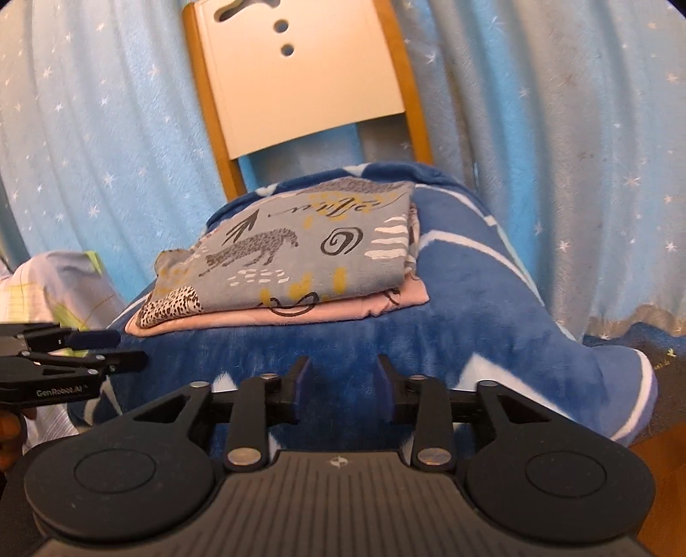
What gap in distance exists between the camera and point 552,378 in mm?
118

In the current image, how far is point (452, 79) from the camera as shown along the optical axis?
36.2cm

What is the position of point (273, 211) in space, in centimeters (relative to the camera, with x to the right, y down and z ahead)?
(-5.9, -6.8, 28.2)

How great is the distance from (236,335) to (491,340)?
14.5 centimetres

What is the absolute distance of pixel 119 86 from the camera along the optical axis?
14.63 inches

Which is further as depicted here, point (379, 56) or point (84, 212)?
point (84, 212)

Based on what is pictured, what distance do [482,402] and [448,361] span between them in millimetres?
67

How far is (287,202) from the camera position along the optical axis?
28.9 centimetres

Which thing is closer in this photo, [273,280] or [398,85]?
[273,280]

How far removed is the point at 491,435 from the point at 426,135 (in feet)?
1.350

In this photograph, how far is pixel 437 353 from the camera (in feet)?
0.483

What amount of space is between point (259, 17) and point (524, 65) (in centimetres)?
37.3

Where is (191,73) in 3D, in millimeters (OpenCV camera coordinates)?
(-239, -348, 399)

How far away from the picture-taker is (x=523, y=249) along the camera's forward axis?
450 millimetres

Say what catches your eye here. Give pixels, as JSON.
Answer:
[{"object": "pale checked cloth", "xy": [56, 283]}]

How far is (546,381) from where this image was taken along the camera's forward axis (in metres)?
0.118

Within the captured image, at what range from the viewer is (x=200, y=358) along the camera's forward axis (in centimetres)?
18.1

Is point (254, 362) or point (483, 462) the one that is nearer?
point (483, 462)
